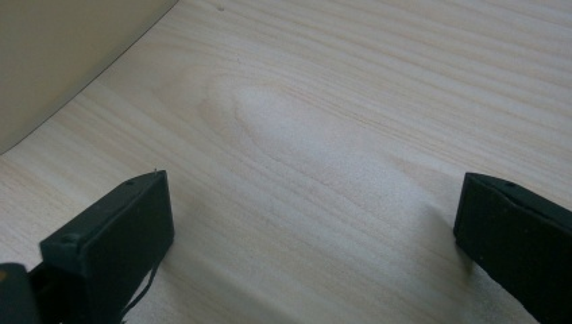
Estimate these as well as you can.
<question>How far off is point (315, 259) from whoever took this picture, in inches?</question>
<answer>3.6 in</answer>
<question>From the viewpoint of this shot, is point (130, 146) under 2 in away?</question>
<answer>no</answer>
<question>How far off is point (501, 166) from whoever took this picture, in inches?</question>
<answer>4.1 in</answer>
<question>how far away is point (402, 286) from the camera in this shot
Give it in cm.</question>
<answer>8.9 cm</answer>
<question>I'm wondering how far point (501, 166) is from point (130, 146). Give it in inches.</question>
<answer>5.4 in</answer>
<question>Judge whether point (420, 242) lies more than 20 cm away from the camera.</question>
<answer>no</answer>
